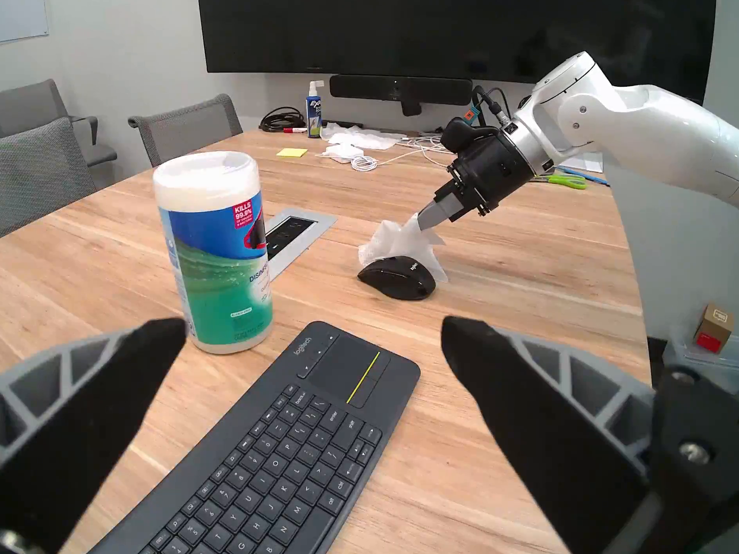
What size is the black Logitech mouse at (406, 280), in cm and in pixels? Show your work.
Physical size ≈ 8.7 cm
Endpoints: (373, 261), (429, 294)
Apparent size = √((429 - 373)² + (294 - 261)²) = 65 px
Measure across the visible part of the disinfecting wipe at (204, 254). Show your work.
Physical size ≈ 9.9 cm
Endpoints: (170, 259), (265, 246)
Apparent size = √((265 - 170)² + (259 - 246)²) = 96 px
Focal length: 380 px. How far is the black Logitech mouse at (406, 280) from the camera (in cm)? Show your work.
Depth = focal length · physical size / apparent size = 380 · 8.7 / 65 = 50.9 cm
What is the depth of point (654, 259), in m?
1.123
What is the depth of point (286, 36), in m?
1.312
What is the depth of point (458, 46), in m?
1.069
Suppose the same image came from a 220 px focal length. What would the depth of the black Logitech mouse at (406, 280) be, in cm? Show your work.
Depth = focal length · physical size / apparent size = 220 · 8.7 / 65 = 29.4 cm
